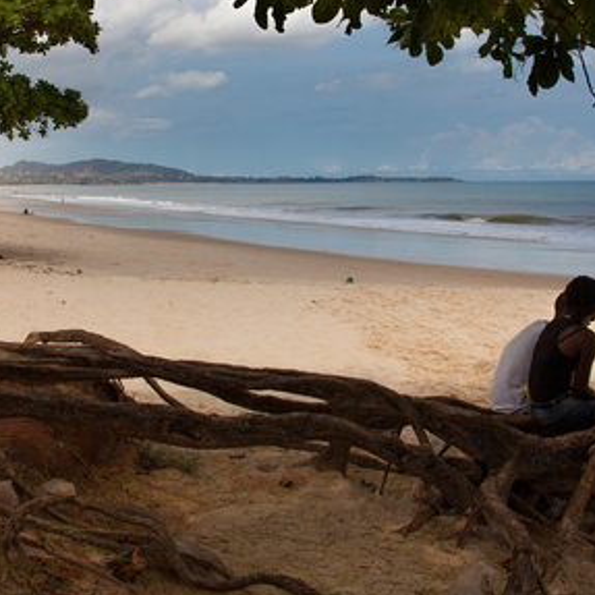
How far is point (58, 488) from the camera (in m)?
3.346
